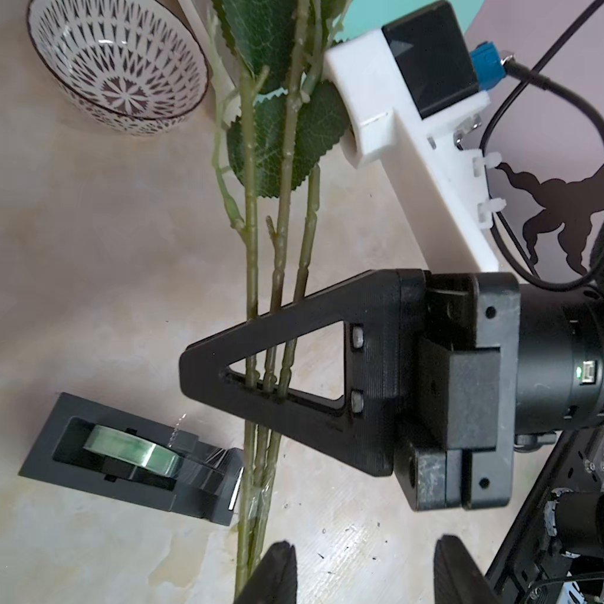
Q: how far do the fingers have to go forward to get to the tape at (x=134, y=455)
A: Along the gripper's pointing direction, the tape at (x=134, y=455) lies ahead of the fingertips by 10.5 cm.
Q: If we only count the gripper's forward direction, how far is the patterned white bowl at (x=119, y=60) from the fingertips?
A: The along-axis distance from the fingertips to the patterned white bowl at (x=119, y=60) works out to 32.5 cm.
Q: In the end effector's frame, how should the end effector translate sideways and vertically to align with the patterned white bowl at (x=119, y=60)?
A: The sideways and vertical offset from the gripper's axis to the patterned white bowl at (x=119, y=60) is 19.8 cm to the left and 13.4 cm up.
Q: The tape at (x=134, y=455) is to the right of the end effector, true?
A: Nope.
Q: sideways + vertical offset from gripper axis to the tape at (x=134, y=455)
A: To line the gripper up with the tape at (x=134, y=455) in its own frame, it should move 12.4 cm to the left and 6.3 cm down.
